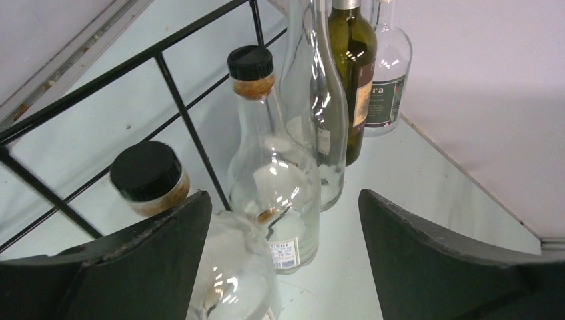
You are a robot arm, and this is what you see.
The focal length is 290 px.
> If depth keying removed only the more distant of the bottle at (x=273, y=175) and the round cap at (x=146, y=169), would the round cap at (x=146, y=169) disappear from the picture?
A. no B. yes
A
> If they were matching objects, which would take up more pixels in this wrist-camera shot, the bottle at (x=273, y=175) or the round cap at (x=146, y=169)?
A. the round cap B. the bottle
A
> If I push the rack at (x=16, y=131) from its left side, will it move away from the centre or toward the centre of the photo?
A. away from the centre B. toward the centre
B
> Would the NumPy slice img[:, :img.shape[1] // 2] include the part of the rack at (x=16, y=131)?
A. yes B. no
A
